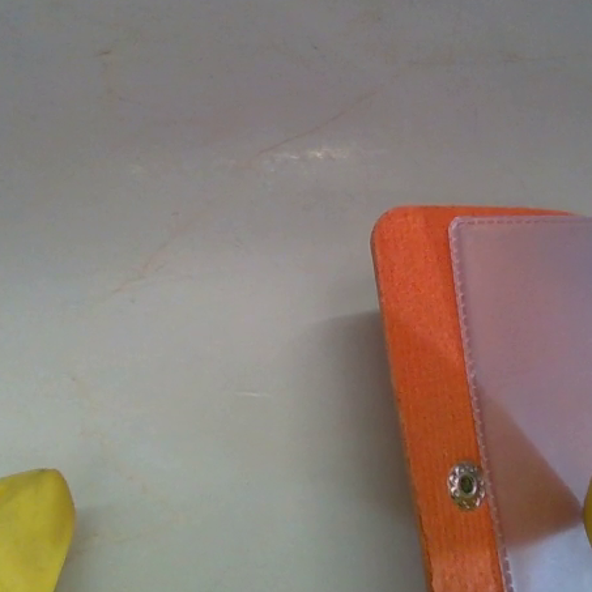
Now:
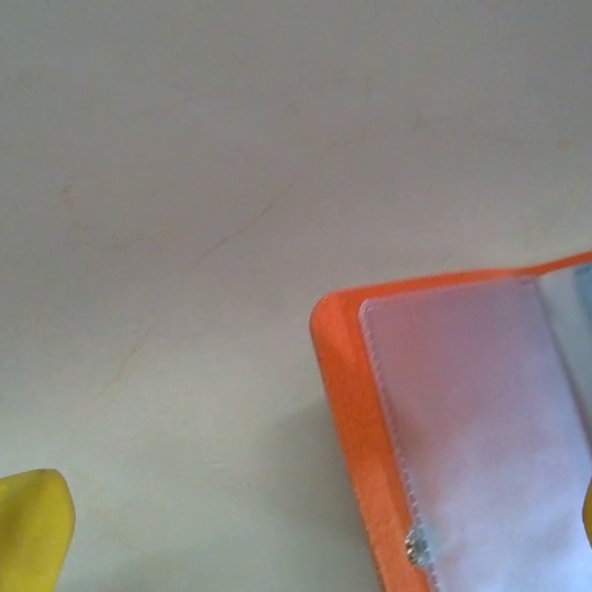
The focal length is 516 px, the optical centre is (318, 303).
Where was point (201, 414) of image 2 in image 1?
[237, 330]
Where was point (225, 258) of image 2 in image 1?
[285, 158]
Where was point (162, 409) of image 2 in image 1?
[191, 317]
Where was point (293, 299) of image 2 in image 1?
[358, 217]
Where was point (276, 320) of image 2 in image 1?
[336, 237]
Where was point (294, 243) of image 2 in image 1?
[365, 157]
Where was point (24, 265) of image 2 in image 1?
[42, 126]
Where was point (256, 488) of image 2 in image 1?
[293, 424]
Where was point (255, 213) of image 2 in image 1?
[324, 117]
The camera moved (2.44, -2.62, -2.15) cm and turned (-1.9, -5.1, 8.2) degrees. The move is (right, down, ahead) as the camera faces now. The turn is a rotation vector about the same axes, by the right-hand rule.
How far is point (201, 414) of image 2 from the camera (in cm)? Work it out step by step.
In image 1: (237, 330)
Lens distortion: small
Corrected for the turn = (237, 330) rotated by (1.9, 5.1, -8.2) degrees = (287, 321)
Parallax in y = 321 - 414 = -93 px
Pixels from centre = 321 - 303 = 18 px
Depth = (focal length · move down - pixels from centre · move ahead) / parallax = (516 · (-2.62) - 18 · (-2.15)) / (-93) = (-1351.92 - (-38.7)) / (-93) = -1313.22 / (-93) = 14.1 cm
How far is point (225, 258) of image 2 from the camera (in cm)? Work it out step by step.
In image 1: (285, 158)
Lens distortion: small
Corrected for the turn = (285, 158) rotated by (1.9, 5.1, -8.2) degrees = (309, 143)
Parallax in y = 143 - 258 = -115 px
Pixels from centre = 143 - 303 = -160 px
Depth = (focal length · move down - pixels from centre · move ahead) / parallax = (516 · (-2.62) - (-160) · (-2.15)) / (-115) = (-1351.92 - 344) / (-115) = -1695.92 / (-115) = 14.7 cm
